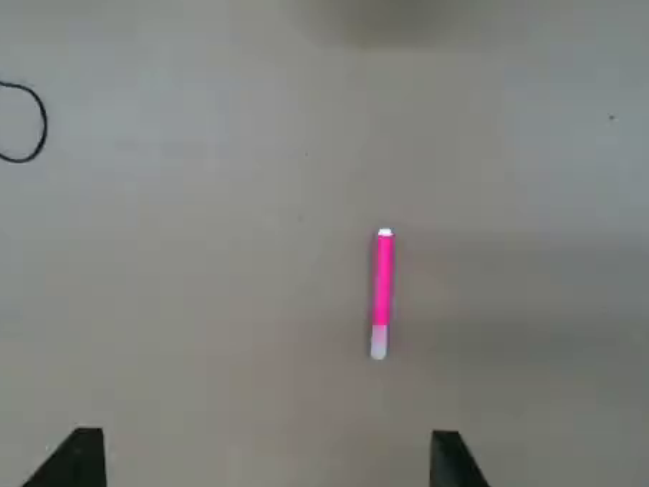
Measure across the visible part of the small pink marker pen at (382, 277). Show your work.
Real size ≈ 13.2 cm
Edge pixels: (379, 359), (385, 228)
Size in pixels = √((385 - 379)² + (359 - 228)²) = 131 px
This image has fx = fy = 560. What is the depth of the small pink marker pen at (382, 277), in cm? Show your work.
Distance from the camera = focal length · real size / size in pixels = 560 · 13.2 / 131 = 56.4 cm
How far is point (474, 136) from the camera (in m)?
0.544
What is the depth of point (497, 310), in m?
0.565
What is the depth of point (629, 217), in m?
0.549
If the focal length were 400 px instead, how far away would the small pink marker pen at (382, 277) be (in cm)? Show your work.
Distance from the camera = focal length · real size / size in pixels = 400 · 13.2 / 131 = 40.3 cm
